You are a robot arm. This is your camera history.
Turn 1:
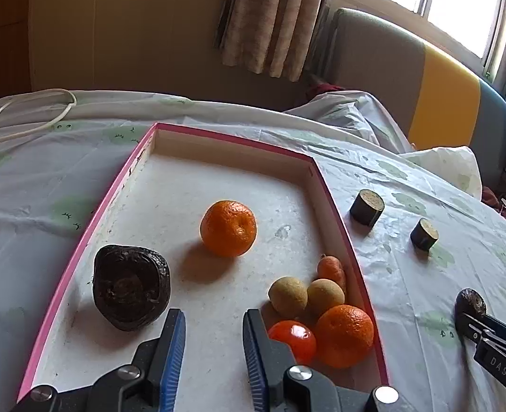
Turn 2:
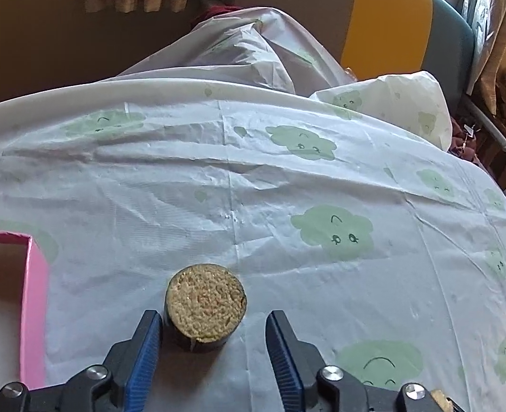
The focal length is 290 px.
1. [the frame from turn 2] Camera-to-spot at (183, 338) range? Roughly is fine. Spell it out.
eleven centimetres
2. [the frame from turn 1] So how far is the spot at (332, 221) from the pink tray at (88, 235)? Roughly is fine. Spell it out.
twenty centimetres
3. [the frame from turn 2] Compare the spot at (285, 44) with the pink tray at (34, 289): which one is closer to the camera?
the pink tray at (34, 289)
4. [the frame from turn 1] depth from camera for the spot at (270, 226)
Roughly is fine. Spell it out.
twenty-six centimetres
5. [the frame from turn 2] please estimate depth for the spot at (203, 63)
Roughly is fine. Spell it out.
forty-seven centimetres
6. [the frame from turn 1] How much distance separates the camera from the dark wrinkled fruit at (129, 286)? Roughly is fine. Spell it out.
fourteen centimetres
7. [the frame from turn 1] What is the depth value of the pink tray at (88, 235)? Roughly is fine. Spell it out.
sixteen centimetres
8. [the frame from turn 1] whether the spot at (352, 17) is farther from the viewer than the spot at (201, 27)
no
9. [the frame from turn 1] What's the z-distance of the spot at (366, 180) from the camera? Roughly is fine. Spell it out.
forty centimetres
